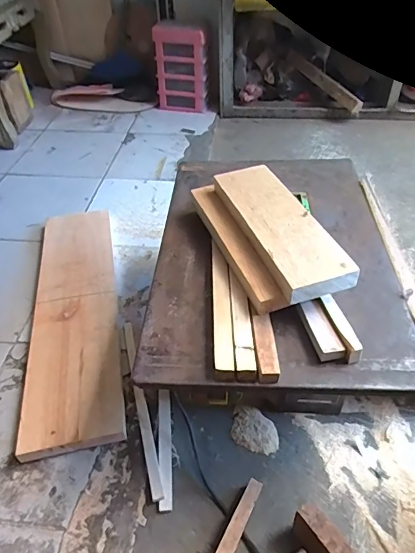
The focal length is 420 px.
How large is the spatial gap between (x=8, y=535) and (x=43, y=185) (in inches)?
35.99

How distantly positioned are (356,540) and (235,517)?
16.4cm

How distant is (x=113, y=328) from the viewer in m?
0.780

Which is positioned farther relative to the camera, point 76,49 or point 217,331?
point 76,49

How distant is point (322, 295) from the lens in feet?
1.632

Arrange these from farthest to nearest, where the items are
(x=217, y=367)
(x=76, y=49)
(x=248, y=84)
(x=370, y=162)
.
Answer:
(x=76, y=49) > (x=248, y=84) > (x=370, y=162) > (x=217, y=367)

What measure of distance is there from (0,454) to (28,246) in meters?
0.490

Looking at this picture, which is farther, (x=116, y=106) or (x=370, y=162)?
(x=116, y=106)

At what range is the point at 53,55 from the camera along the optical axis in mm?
1646

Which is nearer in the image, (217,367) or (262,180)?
(217,367)

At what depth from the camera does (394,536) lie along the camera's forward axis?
1.806 feet

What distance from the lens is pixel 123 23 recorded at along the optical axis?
1.564 meters

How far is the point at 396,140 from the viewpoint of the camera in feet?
4.374

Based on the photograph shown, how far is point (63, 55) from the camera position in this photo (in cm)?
162.5

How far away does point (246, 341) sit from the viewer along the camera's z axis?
47.4 cm

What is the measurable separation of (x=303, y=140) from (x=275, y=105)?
181mm

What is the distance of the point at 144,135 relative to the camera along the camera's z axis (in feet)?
4.596

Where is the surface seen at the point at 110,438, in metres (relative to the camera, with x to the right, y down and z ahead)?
(-0.146, 0.245, 0.629)

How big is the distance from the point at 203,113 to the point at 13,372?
43.07 inches

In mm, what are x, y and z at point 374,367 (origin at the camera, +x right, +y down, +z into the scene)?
(187, 102, 467)

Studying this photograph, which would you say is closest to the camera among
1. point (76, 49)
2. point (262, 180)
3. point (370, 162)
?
point (262, 180)

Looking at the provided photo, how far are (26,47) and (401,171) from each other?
142.8cm

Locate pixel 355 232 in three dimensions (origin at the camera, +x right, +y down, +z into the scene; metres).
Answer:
(0.225, -0.067, 0.632)
